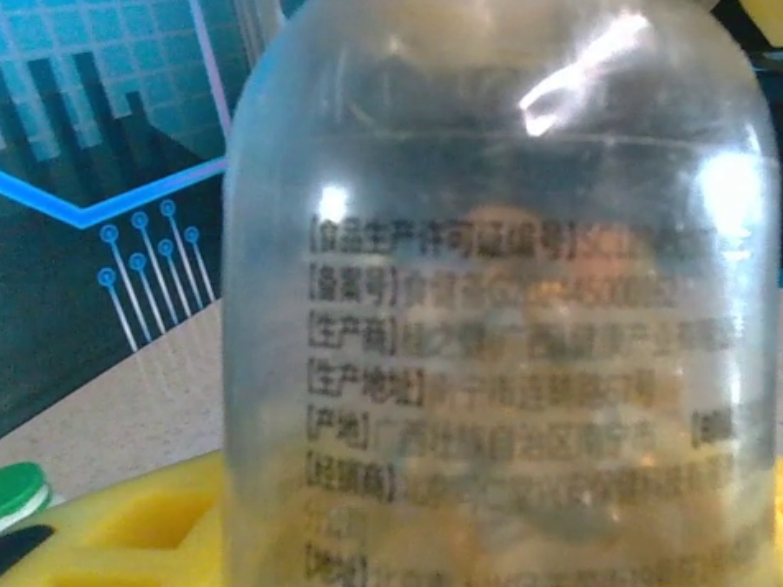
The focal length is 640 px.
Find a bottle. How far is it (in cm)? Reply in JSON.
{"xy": [504, 184], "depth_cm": 5.0}
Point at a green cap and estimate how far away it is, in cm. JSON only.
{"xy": [2, 492], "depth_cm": 30.6}
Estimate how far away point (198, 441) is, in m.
0.504
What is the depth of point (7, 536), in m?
0.063
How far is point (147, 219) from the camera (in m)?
0.671
